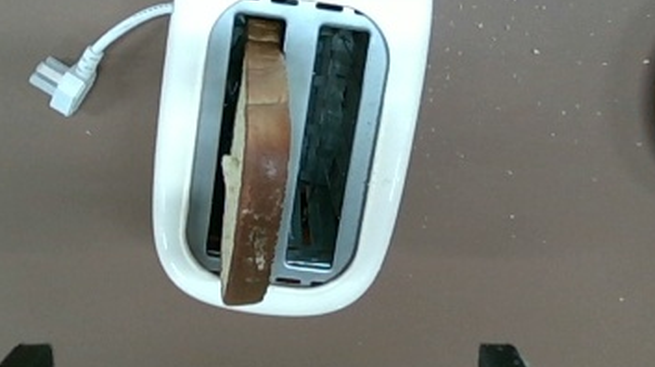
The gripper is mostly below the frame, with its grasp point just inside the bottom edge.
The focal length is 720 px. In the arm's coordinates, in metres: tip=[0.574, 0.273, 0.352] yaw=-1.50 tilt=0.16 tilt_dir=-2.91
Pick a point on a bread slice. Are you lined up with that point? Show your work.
Bread slice: pixel (260, 149)
Going straight down, the gripper lands at: (278, 165)
Error right in the picture ≈ -0.007 m
Error up in the picture ≈ 0.006 m
Picture right, in the arm's axes = (cos(yaw), sin(yaw)) = (cos(-1.50), sin(-1.50)) = (0.071, -0.997)
Picture up, in the arm's axes = (-sin(yaw), cos(yaw)) = (0.997, 0.071)
Move = error right · picture right + error up · picture up = -0.007 · (0.071, -0.997) + 0.006 · (0.997, 0.071) = (0.005, 0.007) m
New position = tip + move = (0.574, 0.273) + (0.005, 0.007) = (0.579, 0.280) m
Distance to move = √(0.005² + 0.007²) = 0.009 m
Lined up (within 0.02 m)? 0.009 < 0.02, so yes
